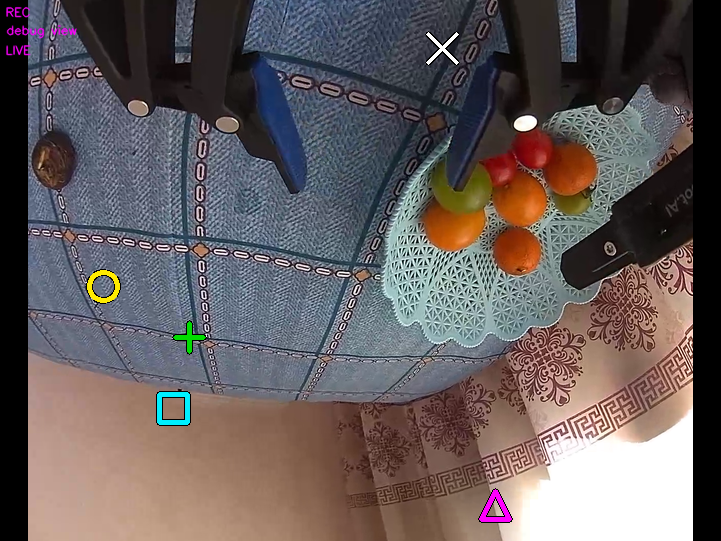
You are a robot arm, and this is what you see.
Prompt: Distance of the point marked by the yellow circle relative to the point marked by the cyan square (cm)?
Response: I'd say 91.9 centimeters.

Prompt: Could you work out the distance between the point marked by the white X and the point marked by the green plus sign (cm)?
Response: Roughly 33.1 centimeters in a straight line.

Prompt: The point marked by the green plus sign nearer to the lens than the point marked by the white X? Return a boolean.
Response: False

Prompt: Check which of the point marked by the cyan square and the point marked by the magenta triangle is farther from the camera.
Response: The point marked by the cyan square lies farther out.

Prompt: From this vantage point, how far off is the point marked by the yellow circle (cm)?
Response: Close to 22.1 centimeters.

